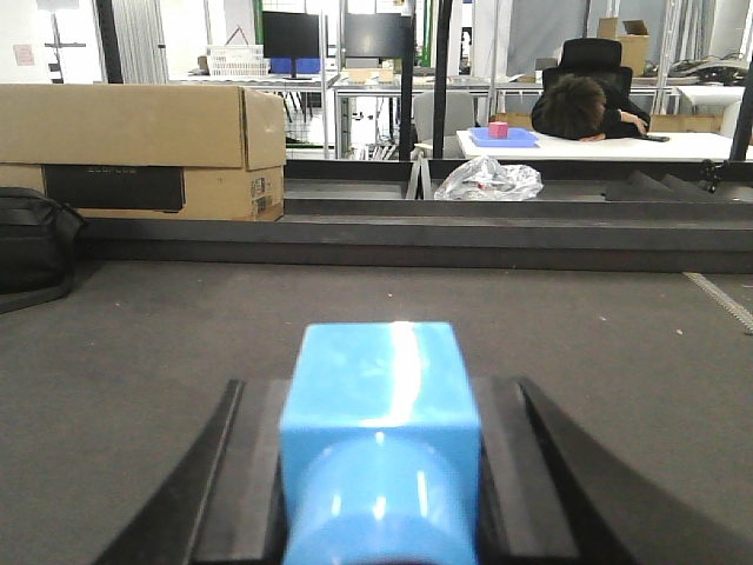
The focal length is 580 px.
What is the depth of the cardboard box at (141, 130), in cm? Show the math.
Actual size ≈ 12.5 cm
Endpoints: (141, 165), (143, 85)
Apparent size = √((143 - 141)² + (165 - 85)²) = 80 px
Depth = focal length · actual size / apparent size = 580 · 12.5 / 80 = 90.6 cm
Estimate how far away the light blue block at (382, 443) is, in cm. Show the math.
Actual size ≈ 2.8 cm
Endpoints: (281, 443), (479, 443)
Apparent size = 479 - 281 = 198 px
Depth = focal length · actual size / apparent size = 580 · 2.8 / 198 = 8.2 cm
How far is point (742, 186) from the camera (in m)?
1.77
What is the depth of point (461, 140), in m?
2.22
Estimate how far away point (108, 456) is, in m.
0.55
